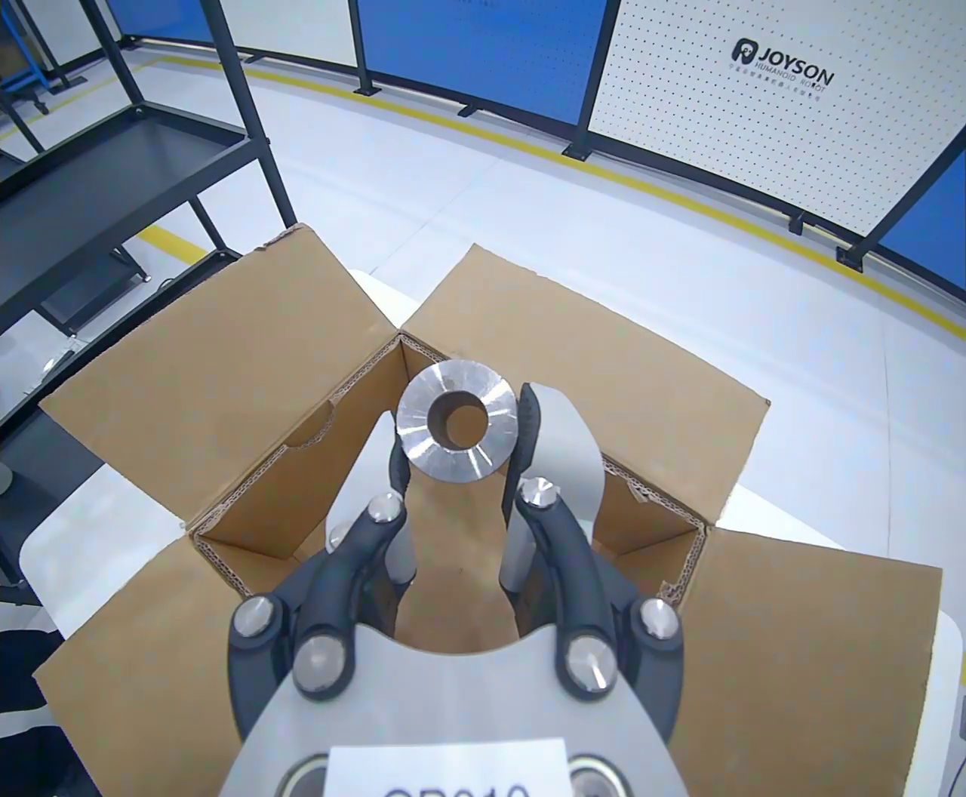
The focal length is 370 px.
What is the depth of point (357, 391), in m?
0.33
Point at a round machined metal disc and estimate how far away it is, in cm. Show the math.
Position in the image: (447, 386)
Edges: (456, 360), (456, 482)
Apparent size = 482 - 360 = 122 px
Real size: about 3.6 cm
Depth = focal length * real size / apparent size = 370 * 3.6 / 122 = 10.9 cm
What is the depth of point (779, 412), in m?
1.22
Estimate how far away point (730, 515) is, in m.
0.42
